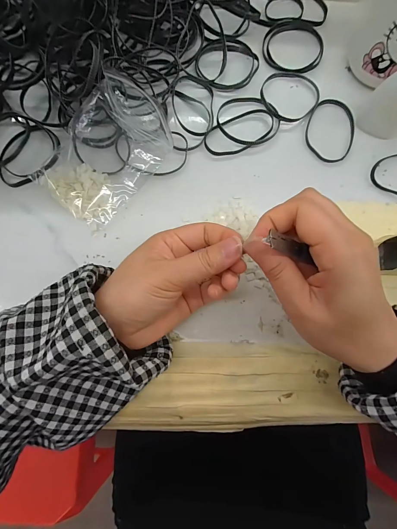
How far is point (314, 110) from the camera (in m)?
0.270
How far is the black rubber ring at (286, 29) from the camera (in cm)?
28.6
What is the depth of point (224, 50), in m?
0.274
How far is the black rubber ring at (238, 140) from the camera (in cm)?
26.9
